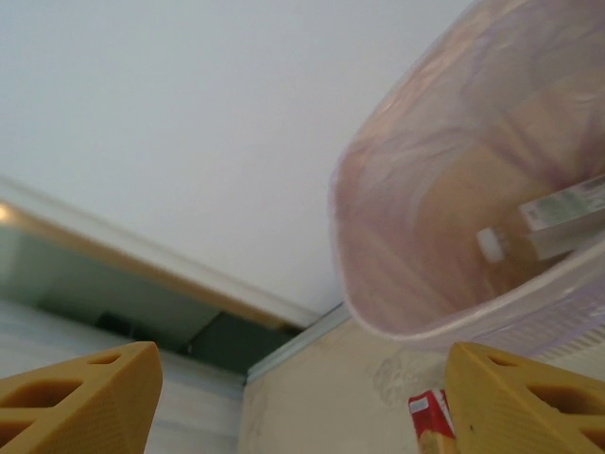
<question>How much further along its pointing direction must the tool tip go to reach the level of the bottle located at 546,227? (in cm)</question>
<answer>26.6 cm.</answer>
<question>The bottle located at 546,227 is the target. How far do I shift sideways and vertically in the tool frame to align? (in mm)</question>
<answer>Right by 245 mm; down by 98 mm.</answer>
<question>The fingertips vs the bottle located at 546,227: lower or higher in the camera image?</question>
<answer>Lower.</answer>
